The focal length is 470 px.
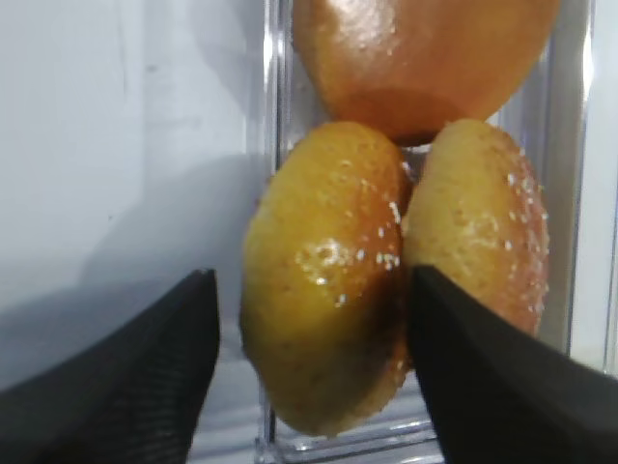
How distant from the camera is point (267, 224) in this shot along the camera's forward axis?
0.368 feet

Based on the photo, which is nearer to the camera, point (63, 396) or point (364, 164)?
point (63, 396)

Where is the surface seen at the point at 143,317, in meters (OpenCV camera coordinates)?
(-0.032, 0.021, 0.091)

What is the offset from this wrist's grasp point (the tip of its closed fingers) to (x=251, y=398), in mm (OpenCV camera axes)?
(-24, 45, 64)

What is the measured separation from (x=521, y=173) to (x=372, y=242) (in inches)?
2.27

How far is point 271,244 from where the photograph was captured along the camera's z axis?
110 mm

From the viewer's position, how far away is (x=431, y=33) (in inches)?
5.98

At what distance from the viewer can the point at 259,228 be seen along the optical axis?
114 millimetres

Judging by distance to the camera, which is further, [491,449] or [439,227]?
[439,227]

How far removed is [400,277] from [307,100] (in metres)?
0.086

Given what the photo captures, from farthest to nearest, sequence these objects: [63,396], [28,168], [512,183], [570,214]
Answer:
[570,214], [28,168], [512,183], [63,396]

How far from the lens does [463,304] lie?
9.6cm

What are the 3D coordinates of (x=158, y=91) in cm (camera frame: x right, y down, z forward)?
(-5.3, -4.1, 16.6)

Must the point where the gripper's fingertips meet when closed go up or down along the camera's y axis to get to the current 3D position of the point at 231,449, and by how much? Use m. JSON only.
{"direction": "down", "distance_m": 0.065}

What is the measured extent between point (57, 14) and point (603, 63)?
0.749ft

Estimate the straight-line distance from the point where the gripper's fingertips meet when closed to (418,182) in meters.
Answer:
0.049

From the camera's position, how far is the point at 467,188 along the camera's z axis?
0.126 meters

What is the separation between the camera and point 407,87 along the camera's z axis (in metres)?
0.155

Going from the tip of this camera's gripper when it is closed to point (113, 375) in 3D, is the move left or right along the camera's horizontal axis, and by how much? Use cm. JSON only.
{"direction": "left", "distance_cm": 3.0}

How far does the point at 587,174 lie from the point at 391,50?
0.132m

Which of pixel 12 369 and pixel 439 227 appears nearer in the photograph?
pixel 439 227

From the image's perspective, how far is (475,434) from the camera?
3.18 inches

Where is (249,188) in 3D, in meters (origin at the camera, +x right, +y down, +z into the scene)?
(-0.023, -0.008, 0.178)

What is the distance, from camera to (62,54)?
157mm

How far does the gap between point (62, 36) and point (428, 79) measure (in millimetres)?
121

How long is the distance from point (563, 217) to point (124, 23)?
18.0 cm

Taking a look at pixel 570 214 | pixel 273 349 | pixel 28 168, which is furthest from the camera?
pixel 570 214
